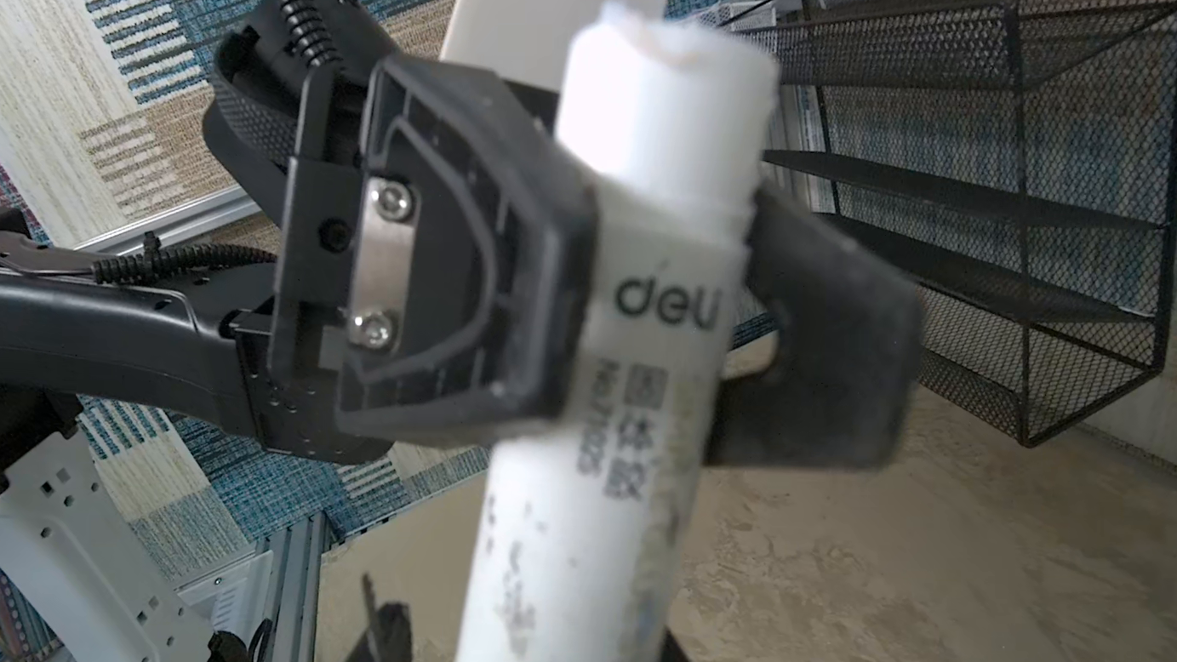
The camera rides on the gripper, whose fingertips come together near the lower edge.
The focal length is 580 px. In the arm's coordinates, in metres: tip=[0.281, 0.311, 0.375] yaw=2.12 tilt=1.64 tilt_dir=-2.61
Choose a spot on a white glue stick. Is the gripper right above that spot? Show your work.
White glue stick: at (628, 426)
Going straight down, the gripper lands at: (509, 638)
Error right in the image ≈ 0.026 m
Error up in the image ≈ -0.018 m (measured parallel to the ground, though from here the point appears above the landing spot)
Image right, in the arm's axes = (cos(yaw), sin(yaw)) = (cos(2.12), sin(2.12)) = (-0.522, 0.853)
Image up, in the arm's axes = (-sin(yaw), cos(yaw)) = (-0.853, -0.522)
Move = error right × image right + error up × image up = 0.026 × (-0.522, 0.853) + (-0.018) × (-0.853, -0.522) = (0.002, 0.032) m
New position = tip + move = (0.281, 0.311) + (0.002, 0.032) = (0.283, 0.343) m
Distance to move = √(0.002² + 0.032²) = 0.032 m
Lined up (within 0.02 m)? 0.032 ≥ 0.02, so no
